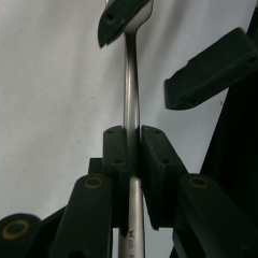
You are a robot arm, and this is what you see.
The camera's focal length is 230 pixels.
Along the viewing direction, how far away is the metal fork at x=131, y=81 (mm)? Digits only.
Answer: 93
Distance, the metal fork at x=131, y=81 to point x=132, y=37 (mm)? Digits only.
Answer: 19
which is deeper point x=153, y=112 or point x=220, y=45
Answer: point x=153, y=112
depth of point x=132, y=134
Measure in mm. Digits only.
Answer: 91
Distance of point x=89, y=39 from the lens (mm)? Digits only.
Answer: 157
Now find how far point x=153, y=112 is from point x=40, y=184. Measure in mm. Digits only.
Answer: 90
